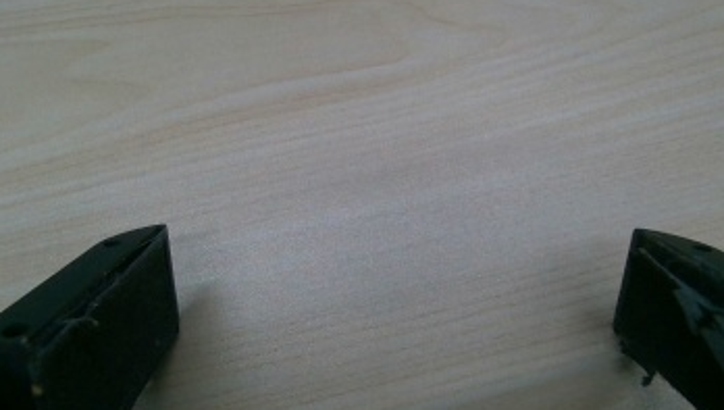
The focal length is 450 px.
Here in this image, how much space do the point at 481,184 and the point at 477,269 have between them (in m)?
0.02

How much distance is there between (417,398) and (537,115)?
80 millimetres

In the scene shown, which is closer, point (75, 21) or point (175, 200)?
point (175, 200)

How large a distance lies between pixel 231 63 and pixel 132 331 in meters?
0.09

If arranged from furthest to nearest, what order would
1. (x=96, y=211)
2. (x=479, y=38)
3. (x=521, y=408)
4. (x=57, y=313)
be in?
(x=479, y=38) > (x=96, y=211) > (x=521, y=408) > (x=57, y=313)

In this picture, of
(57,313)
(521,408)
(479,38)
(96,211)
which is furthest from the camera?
(479,38)

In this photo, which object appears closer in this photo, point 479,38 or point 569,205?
point 569,205

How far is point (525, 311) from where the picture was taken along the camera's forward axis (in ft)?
0.34

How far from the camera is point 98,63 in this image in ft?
0.44

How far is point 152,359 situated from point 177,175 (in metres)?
0.05

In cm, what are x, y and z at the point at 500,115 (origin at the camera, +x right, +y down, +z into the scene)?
(3.8, -2.4, 12.4)

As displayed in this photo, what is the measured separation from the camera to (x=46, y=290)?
2.51 inches

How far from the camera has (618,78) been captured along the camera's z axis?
13.0 cm

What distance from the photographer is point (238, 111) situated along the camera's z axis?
4.97 inches

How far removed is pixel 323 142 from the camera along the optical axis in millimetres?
121

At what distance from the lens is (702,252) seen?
7.4 cm

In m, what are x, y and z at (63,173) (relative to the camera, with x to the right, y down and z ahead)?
(-0.079, -0.008, 0.118)

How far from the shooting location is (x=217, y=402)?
0.305 feet

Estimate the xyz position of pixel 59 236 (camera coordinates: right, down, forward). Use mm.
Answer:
(-75, 8, 110)

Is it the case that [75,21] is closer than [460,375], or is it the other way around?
[460,375]

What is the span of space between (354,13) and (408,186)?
0.06 meters

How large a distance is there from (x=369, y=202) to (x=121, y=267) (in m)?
0.06

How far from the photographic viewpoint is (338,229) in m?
0.11
